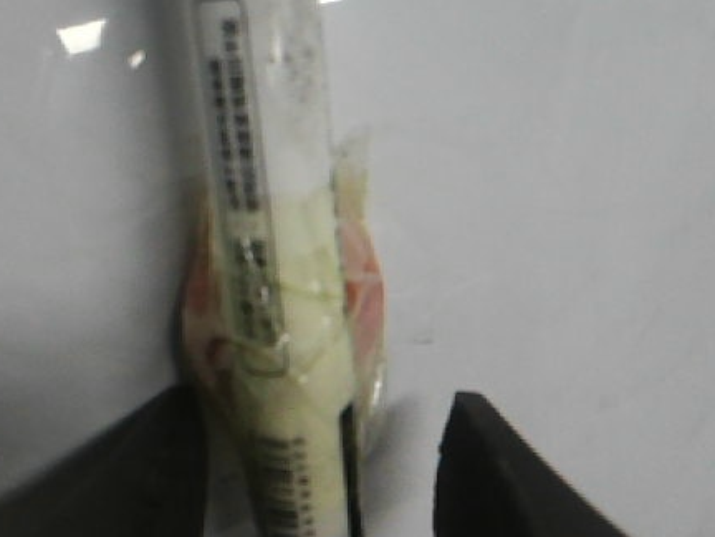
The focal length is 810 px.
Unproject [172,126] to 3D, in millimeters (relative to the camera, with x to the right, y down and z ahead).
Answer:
(-24, -18, 103)

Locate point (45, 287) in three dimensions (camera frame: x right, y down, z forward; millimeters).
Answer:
(-41, 2, 105)

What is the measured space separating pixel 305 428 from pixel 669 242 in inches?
3.33

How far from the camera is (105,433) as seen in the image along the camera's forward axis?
11.5 centimetres

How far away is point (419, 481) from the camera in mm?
146

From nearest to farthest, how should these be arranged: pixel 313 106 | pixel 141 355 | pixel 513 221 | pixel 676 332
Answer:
pixel 313 106
pixel 141 355
pixel 513 221
pixel 676 332

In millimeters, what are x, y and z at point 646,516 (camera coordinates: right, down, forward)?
(60, 51, 177)

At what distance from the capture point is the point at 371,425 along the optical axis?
13.3 centimetres

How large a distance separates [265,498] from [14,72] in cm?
5.9

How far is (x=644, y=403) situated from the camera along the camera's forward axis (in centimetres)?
16.3

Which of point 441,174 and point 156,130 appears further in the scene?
point 441,174

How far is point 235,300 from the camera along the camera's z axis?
0.09m

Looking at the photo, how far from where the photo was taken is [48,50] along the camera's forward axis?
0.308 feet

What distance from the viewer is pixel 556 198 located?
135mm

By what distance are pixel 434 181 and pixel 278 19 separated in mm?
47

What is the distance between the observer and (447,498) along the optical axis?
110 millimetres

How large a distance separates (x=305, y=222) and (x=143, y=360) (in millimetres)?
38

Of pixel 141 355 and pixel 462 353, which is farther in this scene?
pixel 462 353

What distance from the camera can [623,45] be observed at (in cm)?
12.9

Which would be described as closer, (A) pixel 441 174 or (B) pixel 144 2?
(B) pixel 144 2

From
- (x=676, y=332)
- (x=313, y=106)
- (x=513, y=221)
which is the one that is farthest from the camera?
(x=676, y=332)

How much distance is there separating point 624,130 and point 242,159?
0.247 feet

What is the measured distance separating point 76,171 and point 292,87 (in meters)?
0.03
